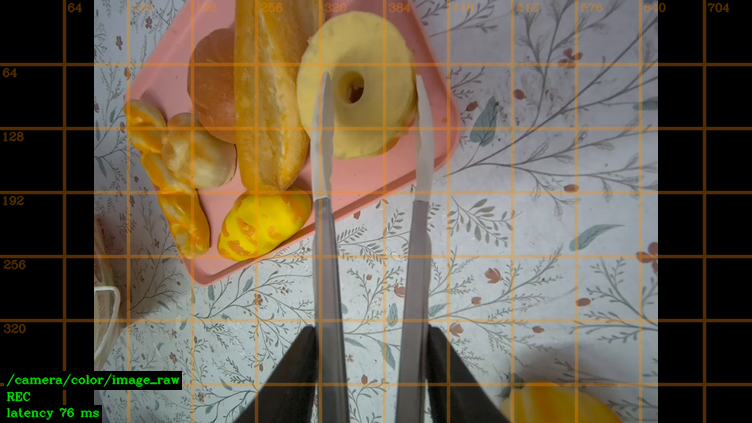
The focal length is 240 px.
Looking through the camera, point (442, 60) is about 18 cm away.
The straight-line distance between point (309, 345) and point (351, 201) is 15 cm.
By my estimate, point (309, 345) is 8 cm from the camera.
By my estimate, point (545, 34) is 16 cm from the camera.
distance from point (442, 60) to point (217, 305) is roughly 39 cm
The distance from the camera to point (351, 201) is 23 cm.
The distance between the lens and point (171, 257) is 35 cm.
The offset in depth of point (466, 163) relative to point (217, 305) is -14 cm.
